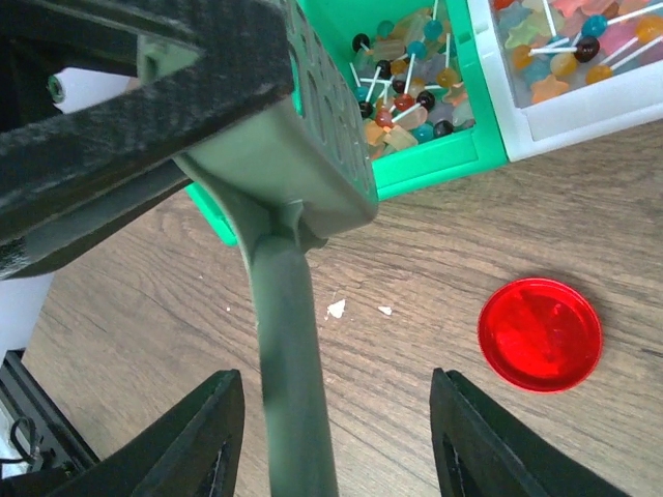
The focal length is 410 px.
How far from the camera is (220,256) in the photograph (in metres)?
0.41

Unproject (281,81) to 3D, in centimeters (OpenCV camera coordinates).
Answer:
(-0.9, -3.1, 7.4)

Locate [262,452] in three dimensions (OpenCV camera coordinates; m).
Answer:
(-0.055, 0.167, 0.329)

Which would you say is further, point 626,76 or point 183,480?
point 626,76

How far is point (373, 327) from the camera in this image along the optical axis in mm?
301

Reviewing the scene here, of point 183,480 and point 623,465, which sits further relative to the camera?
point 623,465

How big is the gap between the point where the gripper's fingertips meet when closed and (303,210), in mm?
47

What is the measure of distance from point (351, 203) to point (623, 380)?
7.85 inches

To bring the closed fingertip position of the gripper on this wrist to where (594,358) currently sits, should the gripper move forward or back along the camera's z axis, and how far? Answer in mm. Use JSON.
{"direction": "forward", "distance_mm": 119}

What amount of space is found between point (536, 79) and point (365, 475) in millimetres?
293

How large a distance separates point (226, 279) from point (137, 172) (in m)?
0.34

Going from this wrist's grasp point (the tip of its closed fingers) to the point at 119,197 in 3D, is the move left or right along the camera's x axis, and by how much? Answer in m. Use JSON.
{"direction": "left", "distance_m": 0.046}

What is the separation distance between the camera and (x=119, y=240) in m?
0.53

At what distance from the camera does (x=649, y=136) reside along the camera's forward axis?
23.3 centimetres

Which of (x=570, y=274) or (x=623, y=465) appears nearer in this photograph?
(x=623, y=465)

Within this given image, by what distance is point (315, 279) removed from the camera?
340 millimetres

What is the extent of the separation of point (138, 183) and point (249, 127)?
27mm

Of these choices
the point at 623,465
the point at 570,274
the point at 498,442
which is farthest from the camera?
the point at 570,274

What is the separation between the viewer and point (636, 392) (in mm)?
210

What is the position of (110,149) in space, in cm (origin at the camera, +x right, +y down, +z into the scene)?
(-3.6, -1.6, 6.6)

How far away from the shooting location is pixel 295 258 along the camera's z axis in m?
0.10

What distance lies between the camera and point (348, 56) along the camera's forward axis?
0.35 meters

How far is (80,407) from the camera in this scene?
0.49m

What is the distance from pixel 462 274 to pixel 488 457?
0.727 feet

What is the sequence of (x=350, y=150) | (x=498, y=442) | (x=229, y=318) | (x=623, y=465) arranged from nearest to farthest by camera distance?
(x=498, y=442) → (x=350, y=150) → (x=623, y=465) → (x=229, y=318)

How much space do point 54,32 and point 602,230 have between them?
0.27 m

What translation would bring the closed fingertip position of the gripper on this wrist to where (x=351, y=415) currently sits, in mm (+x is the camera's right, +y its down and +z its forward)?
(15, 88, 199)
